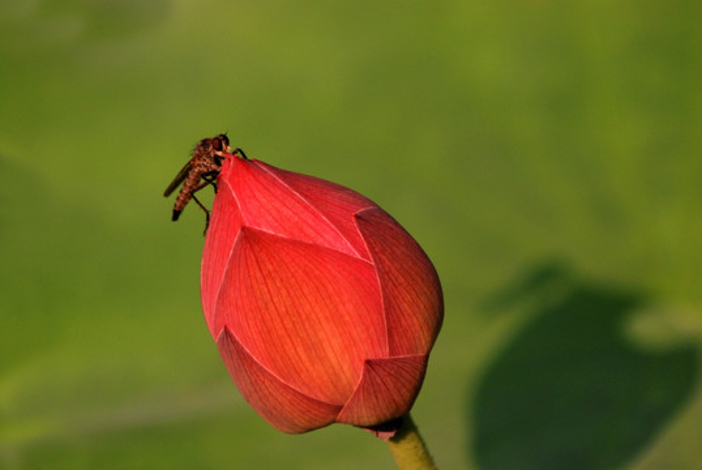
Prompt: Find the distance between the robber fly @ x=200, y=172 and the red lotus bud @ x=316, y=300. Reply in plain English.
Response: Around 2.1 inches, point to point.

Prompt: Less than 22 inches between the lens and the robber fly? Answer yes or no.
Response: yes

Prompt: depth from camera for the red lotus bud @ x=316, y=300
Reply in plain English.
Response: About 9.6 inches.

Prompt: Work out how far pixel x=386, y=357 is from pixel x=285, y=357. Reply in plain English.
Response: Just about 0.7 inches.

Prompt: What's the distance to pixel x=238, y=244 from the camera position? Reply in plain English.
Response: 9.7 inches, roughly.

